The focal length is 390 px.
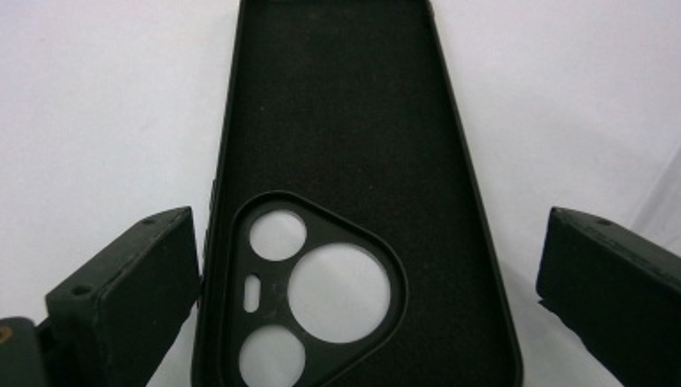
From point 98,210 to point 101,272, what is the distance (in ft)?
0.249

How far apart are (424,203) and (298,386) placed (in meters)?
0.065

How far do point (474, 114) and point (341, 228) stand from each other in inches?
2.55

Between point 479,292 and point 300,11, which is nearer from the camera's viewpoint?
point 479,292

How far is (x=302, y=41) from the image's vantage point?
6.30 inches

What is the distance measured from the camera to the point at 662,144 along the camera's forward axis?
0.132m

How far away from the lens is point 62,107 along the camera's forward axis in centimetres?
14.6

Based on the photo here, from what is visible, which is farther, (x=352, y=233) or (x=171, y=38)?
(x=171, y=38)

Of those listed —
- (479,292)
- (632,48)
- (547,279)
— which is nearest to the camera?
(547,279)

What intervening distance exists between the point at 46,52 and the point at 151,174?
8.6 centimetres

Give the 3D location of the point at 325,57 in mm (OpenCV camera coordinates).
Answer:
(-6, -55, 155)

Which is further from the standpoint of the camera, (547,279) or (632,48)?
(632,48)

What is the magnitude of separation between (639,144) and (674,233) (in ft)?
0.109

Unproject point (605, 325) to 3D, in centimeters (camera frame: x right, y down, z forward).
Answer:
(4.9, 2.4, 7.1)

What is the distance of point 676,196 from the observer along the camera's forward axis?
12.2cm

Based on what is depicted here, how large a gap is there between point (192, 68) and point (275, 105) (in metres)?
0.041

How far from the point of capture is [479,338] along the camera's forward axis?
10.5cm

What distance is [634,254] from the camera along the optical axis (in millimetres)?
66

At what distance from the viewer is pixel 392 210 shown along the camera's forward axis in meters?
0.123

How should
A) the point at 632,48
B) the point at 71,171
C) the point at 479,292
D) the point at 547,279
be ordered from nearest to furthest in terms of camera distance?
the point at 547,279
the point at 479,292
the point at 71,171
the point at 632,48

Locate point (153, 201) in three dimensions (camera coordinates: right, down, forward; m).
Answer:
(-0.062, 0.003, 0.126)

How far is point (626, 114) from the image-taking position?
0.454 ft

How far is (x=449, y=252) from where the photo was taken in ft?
0.381
